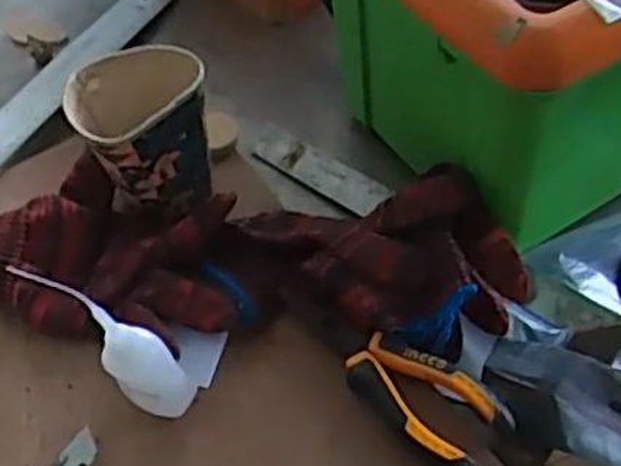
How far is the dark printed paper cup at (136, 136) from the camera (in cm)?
53.3
